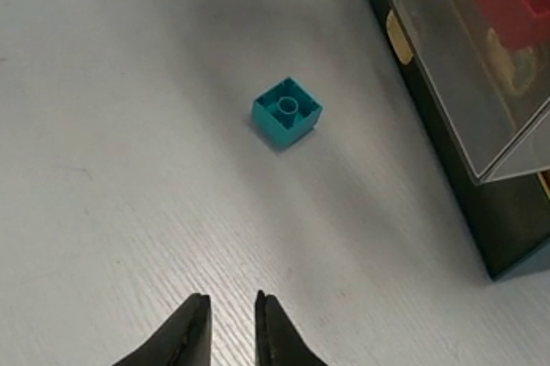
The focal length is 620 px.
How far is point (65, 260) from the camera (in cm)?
35.6
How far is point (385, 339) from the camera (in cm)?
36.1
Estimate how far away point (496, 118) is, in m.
0.205
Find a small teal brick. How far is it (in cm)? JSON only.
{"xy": [284, 113], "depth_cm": 39.1}
